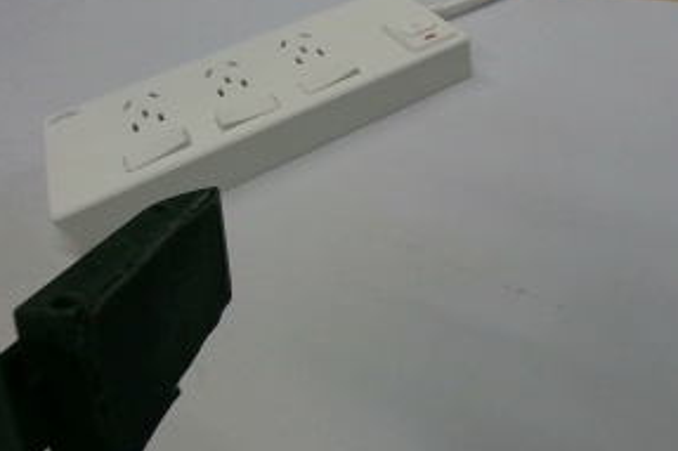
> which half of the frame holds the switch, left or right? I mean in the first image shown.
left
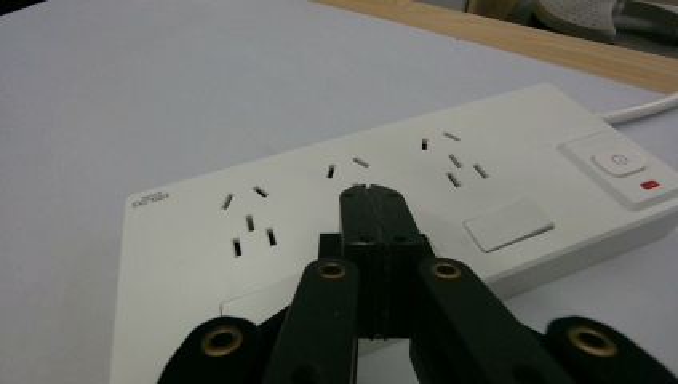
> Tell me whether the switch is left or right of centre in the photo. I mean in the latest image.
right
